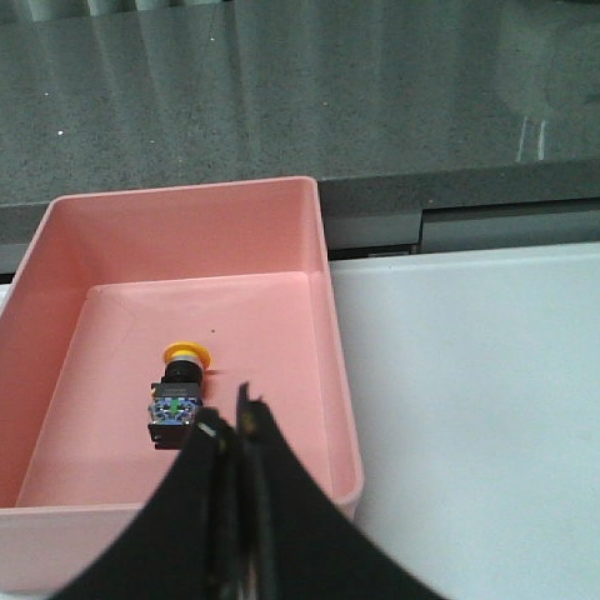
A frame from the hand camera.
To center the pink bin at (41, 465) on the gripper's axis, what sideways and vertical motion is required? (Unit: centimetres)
You'd move 13.8 centimetres left and 21.3 centimetres down.
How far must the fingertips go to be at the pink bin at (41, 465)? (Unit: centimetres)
The pink bin at (41, 465) is 37.9 centimetres away.
